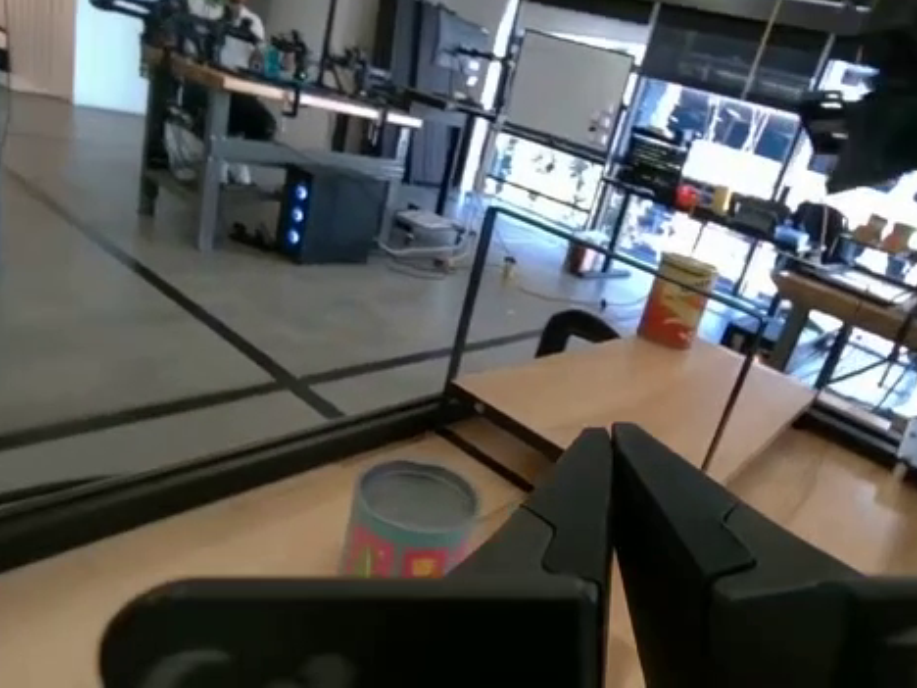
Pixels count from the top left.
<question>Is the can located at the right of the gripper, in this picture?</question>
<answer>no</answer>
<question>How far does the TCP still need to travel forward to reach the level of the can? Use a full sentence.</question>
<answer>Moving straight along its axis, the tool tip reaches the level of the can after 172 millimeters.</answer>
<question>Homework: in the wrist camera image, how far above or below the gripper axis is the can? Use a full sentence.</question>
<answer>In the gripper's frame, the can sits relative to its pointing line, up or down, at 135 millimeters down.</answer>
